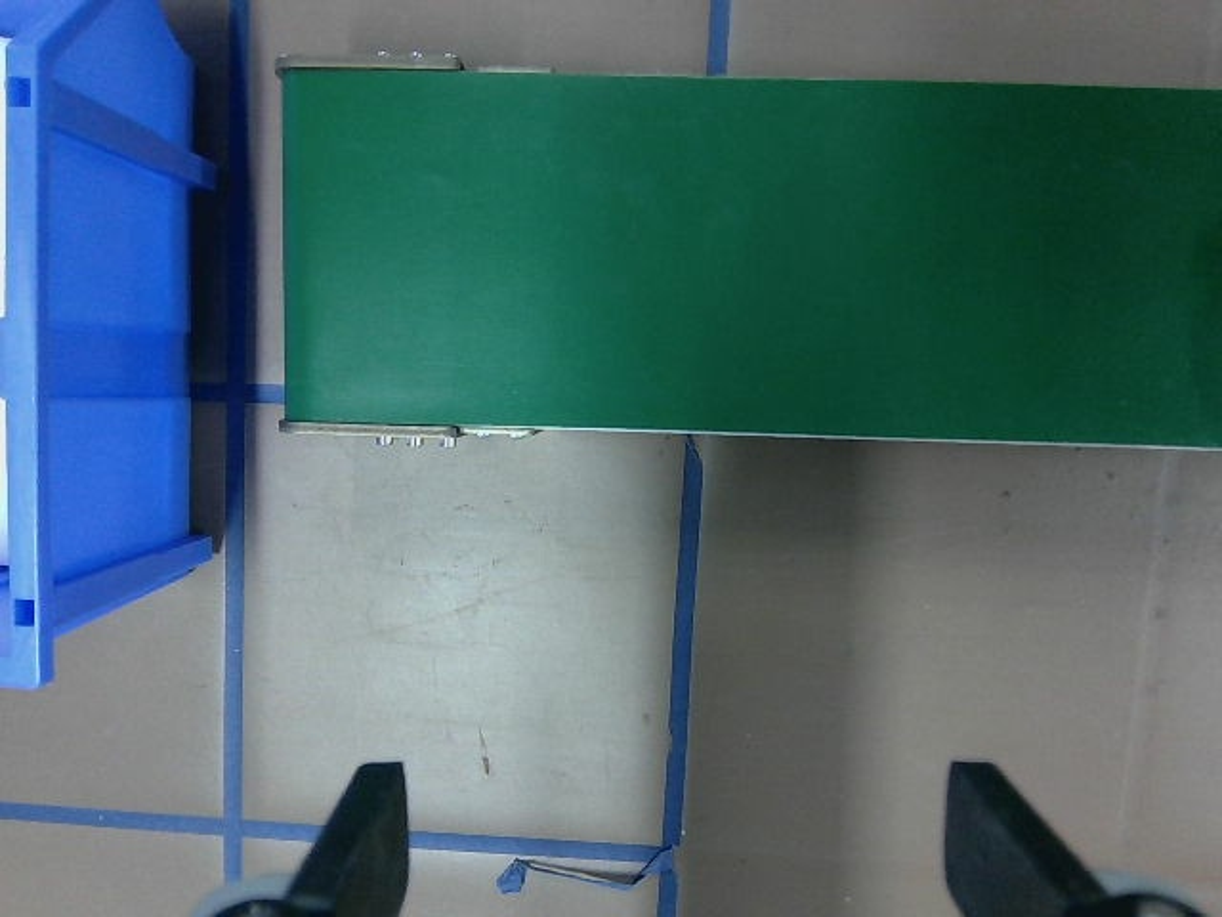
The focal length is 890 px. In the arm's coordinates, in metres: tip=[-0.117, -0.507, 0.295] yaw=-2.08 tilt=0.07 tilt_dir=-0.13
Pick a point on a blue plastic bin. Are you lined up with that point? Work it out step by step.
Blue plastic bin: at (104, 170)
Going straight down, the gripper lands at: (659, 543)
Error right in the picture ≈ -0.229 m
Error up in the picture ≈ 0.172 m
Picture right, in the arm's axes = (cos(yaw), sin(yaw)) = (cos(-2.08), sin(-2.08)) = (-0.487, -0.873)
Picture up, in the arm's axes = (-sin(yaw), cos(yaw)) = (0.873, -0.487)
Move = error right * picture right + error up * picture up = -0.229 * (-0.487, -0.873) + 0.172 * (0.873, -0.487) = (0.262, 0.116) m
New position = tip + move = (-0.117, -0.507) + (0.262, 0.116) = (0.145, -0.391) m
Distance to move = sqrt(0.262^2 + 0.116^2) = 0.287 m
Lined up (within 0.02 m)? 0.287 >= 0.02, so no
